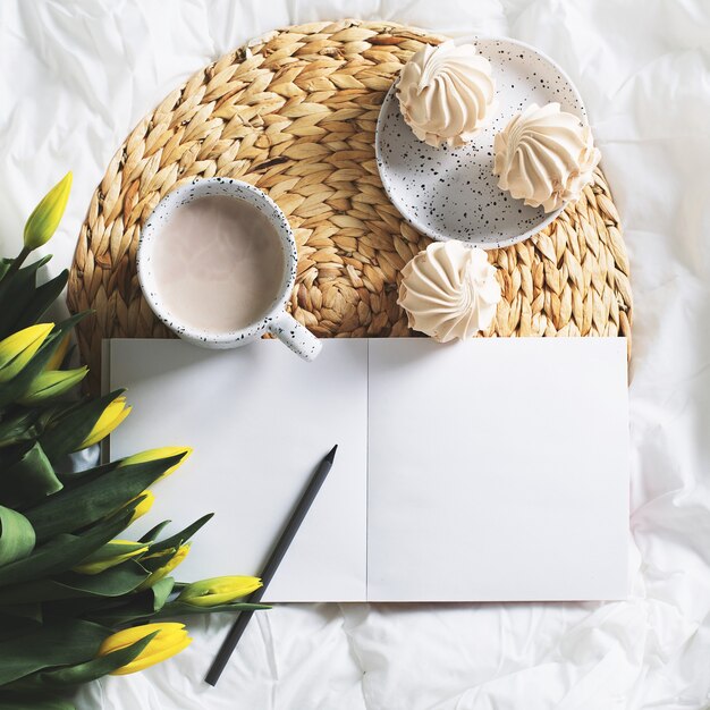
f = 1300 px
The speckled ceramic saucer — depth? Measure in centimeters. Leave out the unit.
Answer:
85.0
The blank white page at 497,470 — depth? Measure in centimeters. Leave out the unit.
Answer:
84.6
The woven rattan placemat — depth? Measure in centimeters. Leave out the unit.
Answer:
85.7
